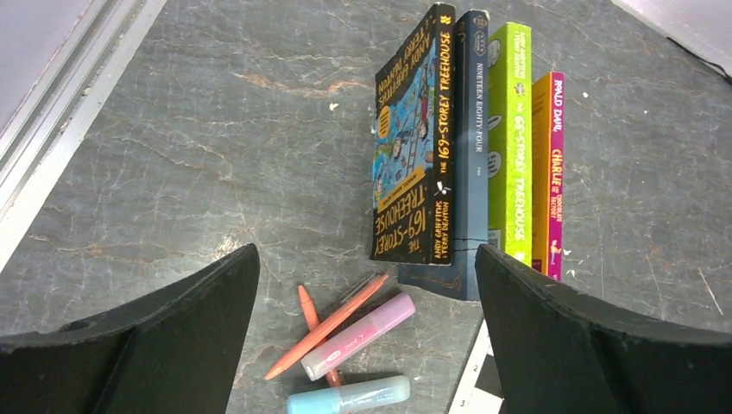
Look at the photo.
What lateral correction lines the TCP up with the books @ (457,155)? No need to be exact.

6 centimeters to the right

Checking: how far is the books @ (457,155) from my camera right now? No need to be exact.

27 centimeters

